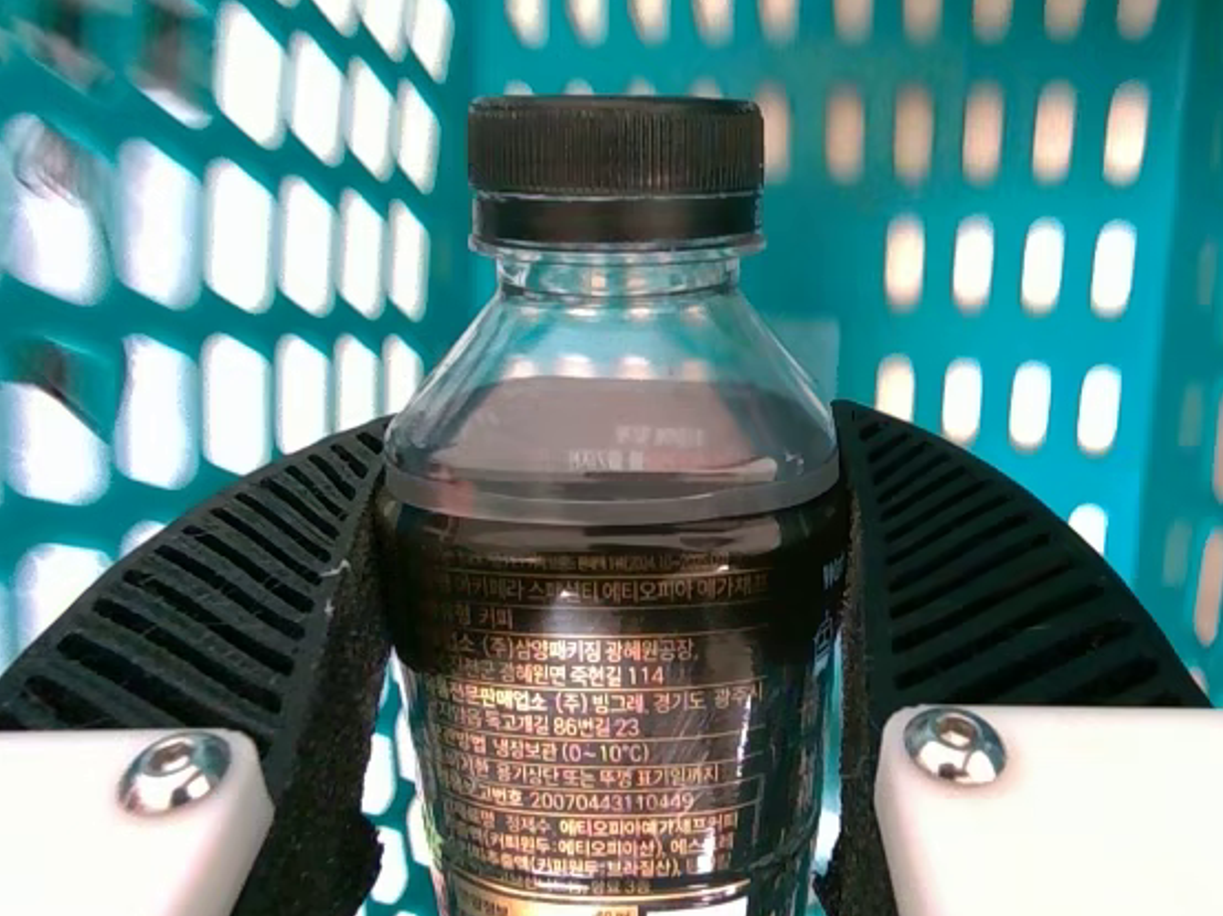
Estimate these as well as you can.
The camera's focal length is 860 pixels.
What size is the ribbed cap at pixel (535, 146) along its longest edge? ~3.5 cm
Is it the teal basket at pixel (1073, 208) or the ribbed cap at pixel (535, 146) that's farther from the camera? the teal basket
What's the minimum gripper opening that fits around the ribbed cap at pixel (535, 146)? ~1.1 cm
